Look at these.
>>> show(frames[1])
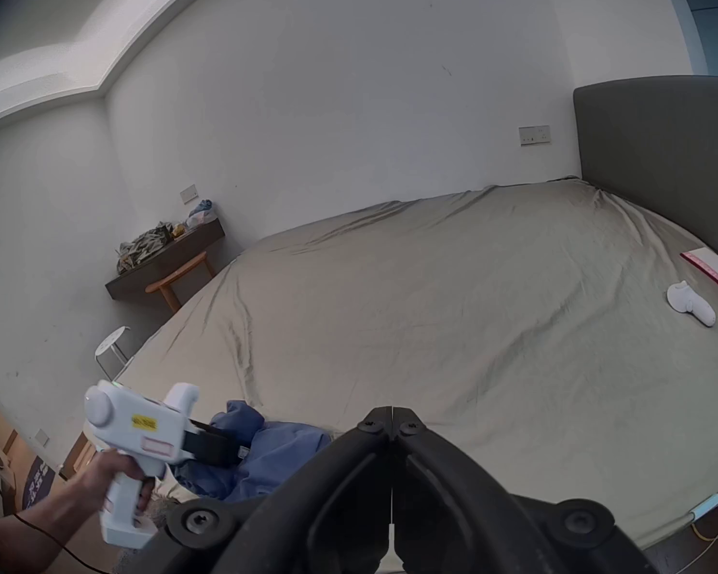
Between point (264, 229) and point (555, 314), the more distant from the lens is point (264, 229).
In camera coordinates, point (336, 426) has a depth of 15.0 in.
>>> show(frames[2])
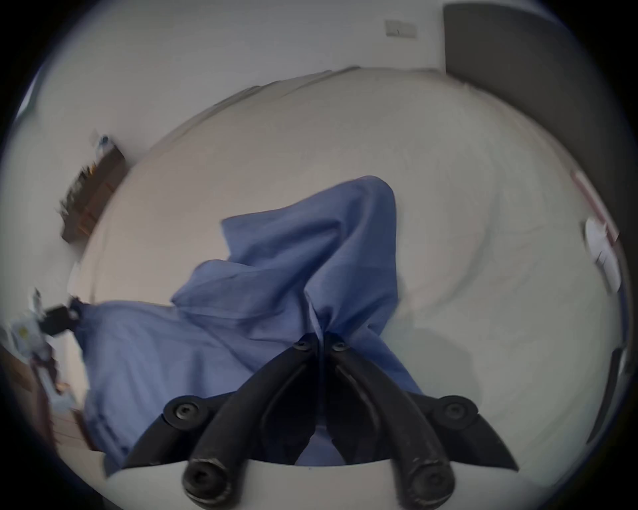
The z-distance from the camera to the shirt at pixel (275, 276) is 5.6 in.
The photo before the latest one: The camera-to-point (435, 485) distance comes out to 2.4 in.
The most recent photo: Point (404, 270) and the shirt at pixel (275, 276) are 3.8 in apart.
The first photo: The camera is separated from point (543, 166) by 45.0 in.
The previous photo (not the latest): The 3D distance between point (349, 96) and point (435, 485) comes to 61.1 in.
